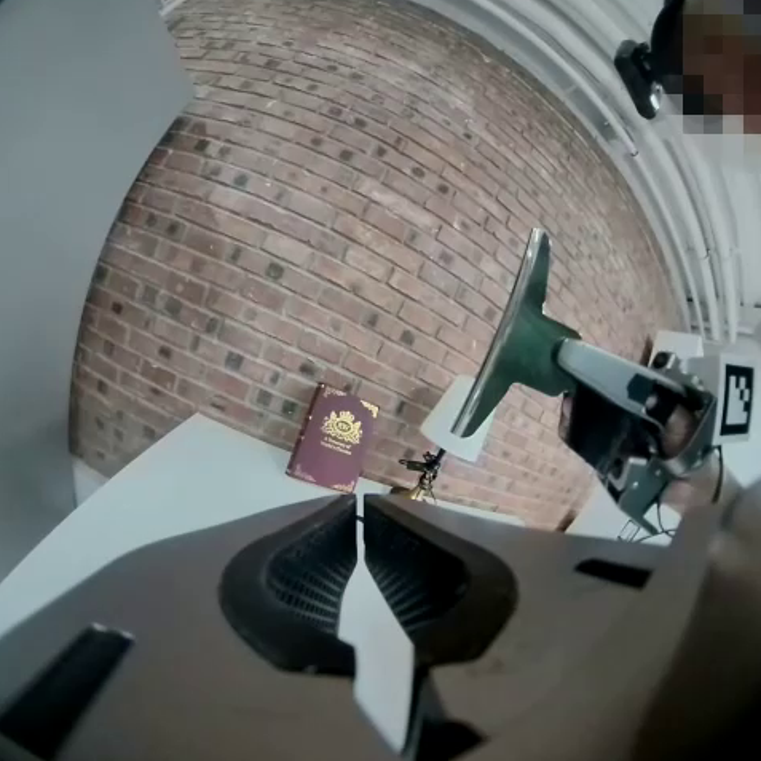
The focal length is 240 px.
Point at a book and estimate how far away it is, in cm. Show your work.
Location: (337, 429)
Edges: (319, 483), (349, 394)
Size in the image = sqrt((349 - 319)^2 + (483 - 394)^2) = 94 px
True size: about 21.5 cm
Distance = focal length * true size / size in the image = 240 * 21.5 / 94 = 54.9 cm
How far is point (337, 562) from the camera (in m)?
0.08
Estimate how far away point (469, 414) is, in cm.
18.2
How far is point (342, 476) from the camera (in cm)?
52.2
